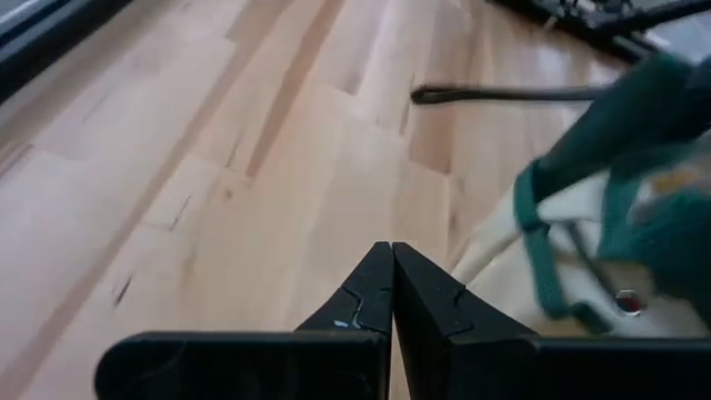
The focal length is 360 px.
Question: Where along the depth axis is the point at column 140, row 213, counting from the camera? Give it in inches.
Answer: 7.4

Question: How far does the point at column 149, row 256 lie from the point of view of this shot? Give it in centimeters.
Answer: 17.8

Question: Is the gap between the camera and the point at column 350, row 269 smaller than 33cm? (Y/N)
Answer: Y

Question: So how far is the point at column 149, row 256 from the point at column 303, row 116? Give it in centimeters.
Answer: 14.1

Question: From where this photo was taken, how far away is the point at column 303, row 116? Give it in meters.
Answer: 0.266

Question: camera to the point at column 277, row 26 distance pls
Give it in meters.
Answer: 0.313

